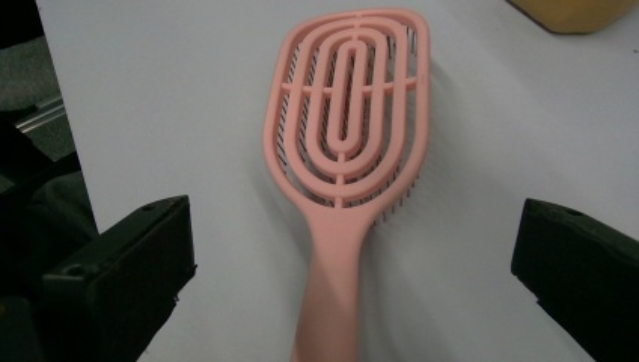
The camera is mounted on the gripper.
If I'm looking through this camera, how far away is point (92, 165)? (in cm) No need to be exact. It's about 19 centimetres away.
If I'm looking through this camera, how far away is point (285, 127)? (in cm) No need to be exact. It's about 15 centimetres away.
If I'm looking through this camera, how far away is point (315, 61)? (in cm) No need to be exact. It's about 16 centimetres away.
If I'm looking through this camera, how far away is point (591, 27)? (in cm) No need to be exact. It's about 18 centimetres away.
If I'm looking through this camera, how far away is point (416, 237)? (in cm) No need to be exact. It's about 16 centimetres away.
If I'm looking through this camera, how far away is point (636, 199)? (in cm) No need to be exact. It's about 15 centimetres away.
